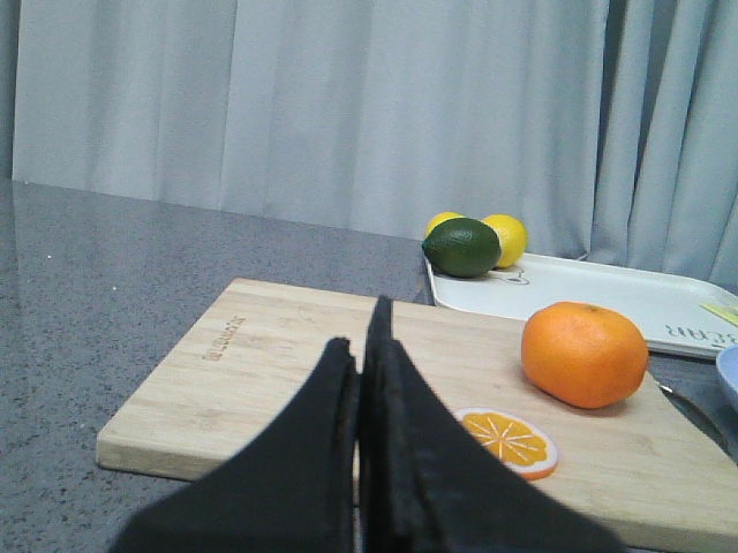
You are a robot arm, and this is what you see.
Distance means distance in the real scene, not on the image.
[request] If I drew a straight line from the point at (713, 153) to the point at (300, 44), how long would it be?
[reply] 22.3 inches.
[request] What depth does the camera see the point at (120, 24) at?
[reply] 29.2 inches.
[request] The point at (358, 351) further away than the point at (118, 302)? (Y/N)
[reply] N.
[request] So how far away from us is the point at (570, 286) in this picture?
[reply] 26.4 inches.
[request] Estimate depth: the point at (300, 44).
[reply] 29.2 inches.
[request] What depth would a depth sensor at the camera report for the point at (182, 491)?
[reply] 2.5 inches.
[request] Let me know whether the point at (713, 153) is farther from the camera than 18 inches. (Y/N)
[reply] Y.
